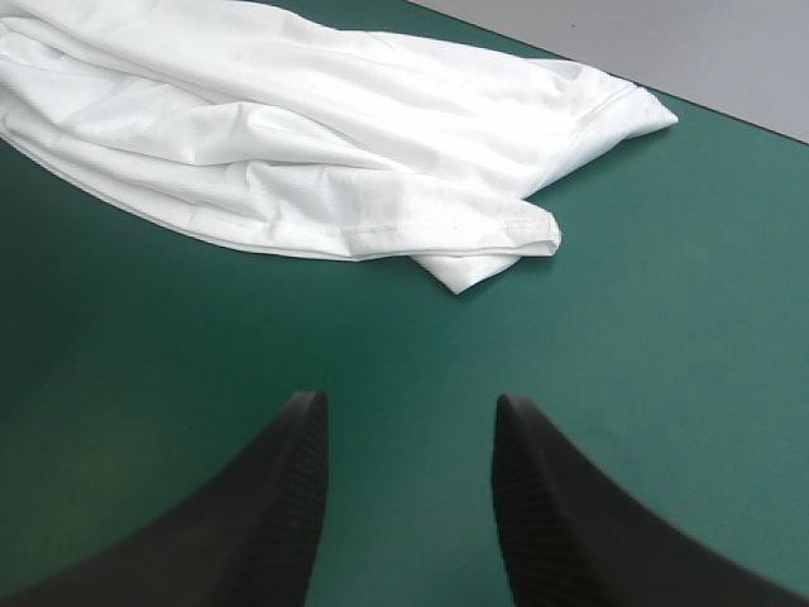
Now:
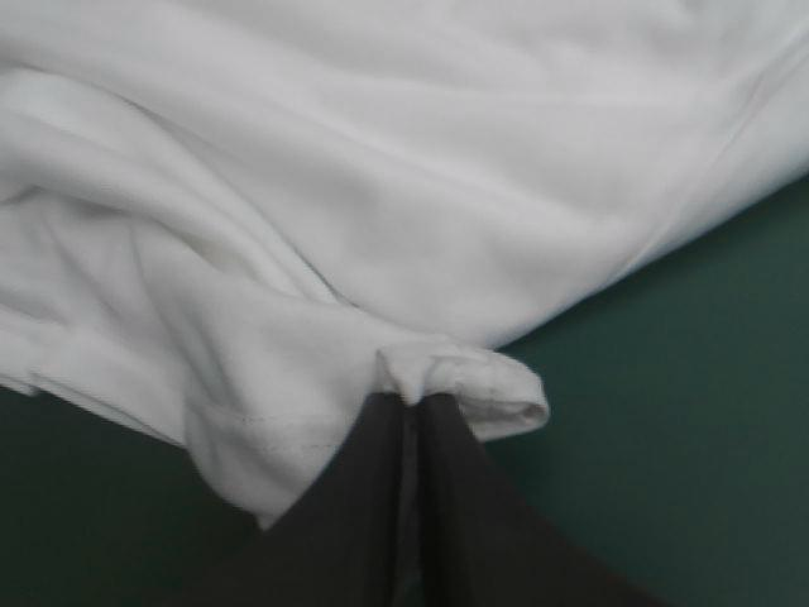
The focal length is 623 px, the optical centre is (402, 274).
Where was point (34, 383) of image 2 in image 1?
[262, 246]
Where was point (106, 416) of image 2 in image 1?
[302, 260]
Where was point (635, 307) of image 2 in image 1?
[548, 205]
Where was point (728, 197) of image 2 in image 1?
[585, 157]
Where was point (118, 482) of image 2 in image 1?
[313, 288]
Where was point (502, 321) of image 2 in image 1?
[493, 209]
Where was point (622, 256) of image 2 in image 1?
[543, 180]
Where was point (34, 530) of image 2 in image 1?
[272, 311]
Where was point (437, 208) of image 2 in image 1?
[464, 159]
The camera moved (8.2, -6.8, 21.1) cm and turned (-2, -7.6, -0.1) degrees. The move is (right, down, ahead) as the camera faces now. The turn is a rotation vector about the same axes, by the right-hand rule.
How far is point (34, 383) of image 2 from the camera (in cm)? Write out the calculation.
Match in image 1: (262, 246)
Lens distortion: small
With the camera's turn undone = (262, 246) rotated by (2, 7.6, 0.1) degrees = (347, 225)
Disparity in x = 347 - 34 = 313 px
Pixels from centre = 347 - 402 = -55 px
Depth = (focal length * move right - pixels from centre * move ahead) / disparity = (623 * 8.2 - (-55) * 21.1) / 313 = (5108.6 - (-1160.5)) / 313 = 6269.1 / 313 = 20.0 cm
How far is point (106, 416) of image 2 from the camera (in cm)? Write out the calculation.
Match in image 1: (302, 260)
Lens distortion: small
With the camera's turn undone = (302, 260) rotated by (2, 7.6, 0.1) degrees = (385, 238)
Disparity in x = 385 - 106 = 279 px
Pixels from centre = 385 - 402 = -17 px
Depth = (focal length * move right - pixels from centre * move ahead) / disparity = (623 * 8.2 - (-17) * 21.1) / 279 = (5108.6 - (-358.7)) / 279 = 5467.3 / 279 = 19.6 cm
